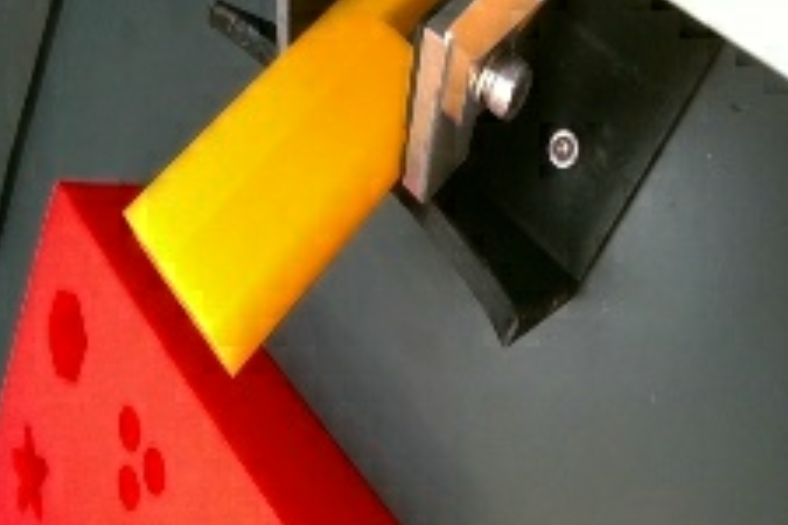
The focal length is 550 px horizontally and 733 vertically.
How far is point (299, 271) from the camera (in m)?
0.124
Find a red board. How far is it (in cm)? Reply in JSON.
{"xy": [134, 495], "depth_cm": 25.0}
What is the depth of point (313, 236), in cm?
12.6
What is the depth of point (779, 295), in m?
0.155
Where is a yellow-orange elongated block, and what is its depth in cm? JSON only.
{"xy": [243, 222], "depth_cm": 12.2}
